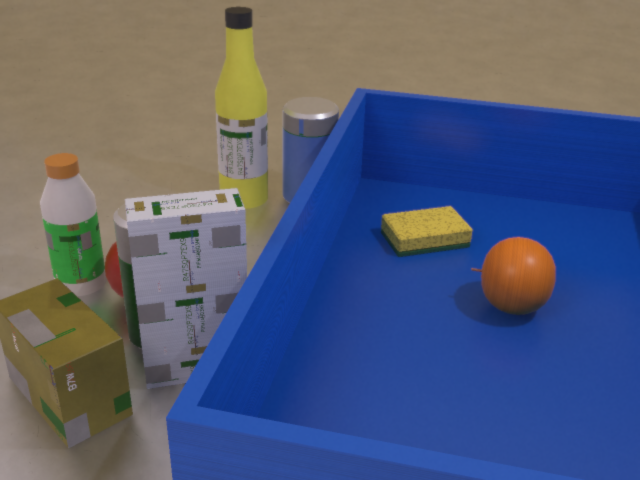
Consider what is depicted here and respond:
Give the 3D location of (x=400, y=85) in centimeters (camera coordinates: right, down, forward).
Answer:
(14.0, -26.8, 132.6)

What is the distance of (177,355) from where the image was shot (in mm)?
640

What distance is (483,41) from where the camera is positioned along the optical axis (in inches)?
61.79

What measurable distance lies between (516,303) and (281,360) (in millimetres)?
226

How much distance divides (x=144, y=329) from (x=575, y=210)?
569 millimetres

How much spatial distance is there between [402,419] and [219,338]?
0.19 meters

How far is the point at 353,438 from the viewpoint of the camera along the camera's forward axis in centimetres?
44.4

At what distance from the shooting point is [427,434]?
60.9 centimetres

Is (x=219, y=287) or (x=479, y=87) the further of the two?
(x=479, y=87)

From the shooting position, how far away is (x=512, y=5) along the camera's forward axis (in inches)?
72.31

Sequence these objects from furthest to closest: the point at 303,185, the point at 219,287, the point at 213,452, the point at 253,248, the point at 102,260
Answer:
the point at 253,248 > the point at 102,260 > the point at 303,185 > the point at 219,287 > the point at 213,452

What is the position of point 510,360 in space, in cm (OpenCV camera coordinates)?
(17.2, 10.9, 69.1)

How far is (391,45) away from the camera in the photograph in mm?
1529

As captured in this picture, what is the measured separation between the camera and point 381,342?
0.71 m

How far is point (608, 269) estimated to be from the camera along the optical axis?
2.712 ft

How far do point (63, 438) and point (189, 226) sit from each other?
0.19 meters

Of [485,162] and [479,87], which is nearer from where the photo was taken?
[485,162]
